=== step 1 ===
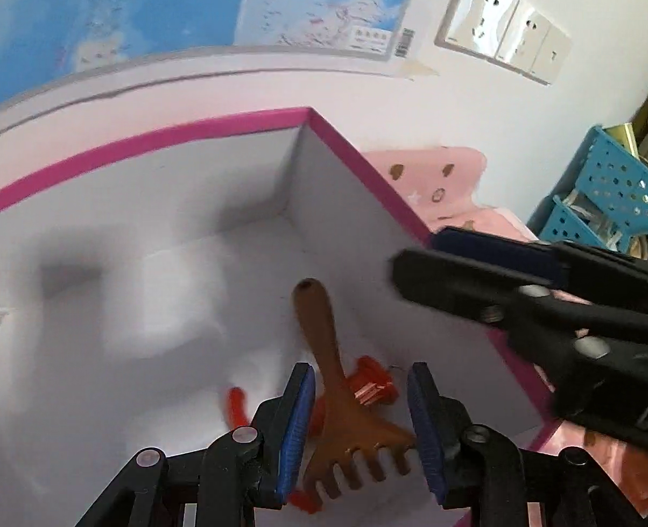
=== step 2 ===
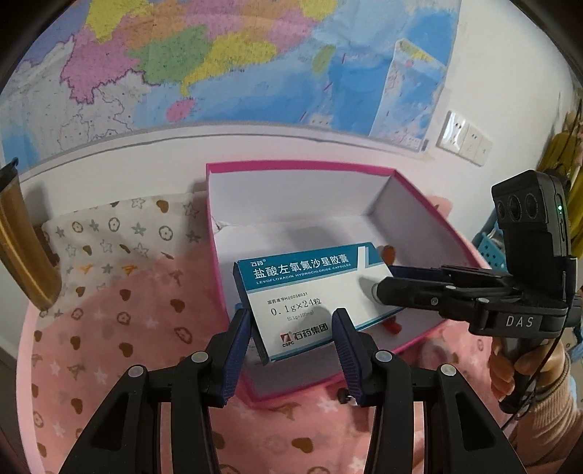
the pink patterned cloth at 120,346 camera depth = 0.172 m.
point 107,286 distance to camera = 0.214 m.
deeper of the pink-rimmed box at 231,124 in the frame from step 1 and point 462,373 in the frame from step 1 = The pink-rimmed box at 231,124 in the frame from step 1.
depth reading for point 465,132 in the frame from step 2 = 0.321 m.
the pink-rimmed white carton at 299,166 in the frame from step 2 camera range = 0.271 m.
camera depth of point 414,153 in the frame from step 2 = 0.347 m.
